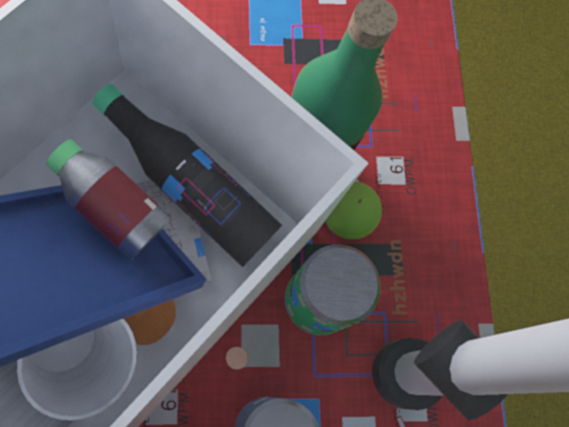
<question>For this image, determine the depth of the can near (333, 290). Use centimeters.</question>
<answer>57.0</answer>
<question>Please report the distance between the lens and the coin near (236, 358). Use centimeters.</question>
<answer>64.7</answer>
<question>Between the can near (333, 290) and the tray near (31, 272), what's the distance, in centimeters?</question>
<answer>26.0</answer>
<question>Judging by depth only, is pixel (196, 79) nearer to the viewer than the tray near (31, 272)?</question>
<answer>no</answer>
<question>I need the actual distance from the coin near (236, 358) to the cup near (80, 373), not the on-screen one. Use centimeters.</question>
<answer>17.2</answer>
<question>What's the depth to the cup near (80, 373), in centimeters?</question>
<answer>53.1</answer>
